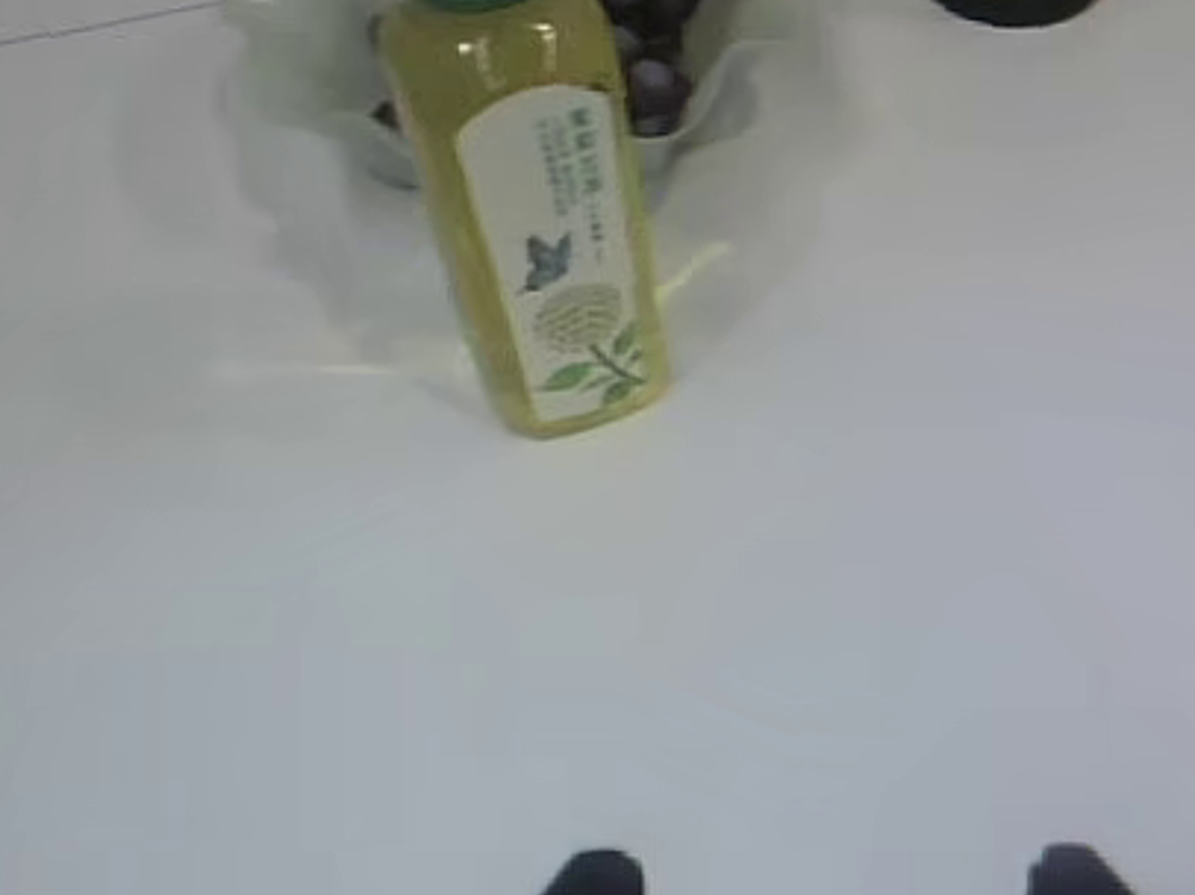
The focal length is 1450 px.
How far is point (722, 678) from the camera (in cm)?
42.3
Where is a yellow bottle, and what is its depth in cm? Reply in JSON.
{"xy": [498, 42], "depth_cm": 37.7}
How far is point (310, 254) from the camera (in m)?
0.544
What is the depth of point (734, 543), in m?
0.454
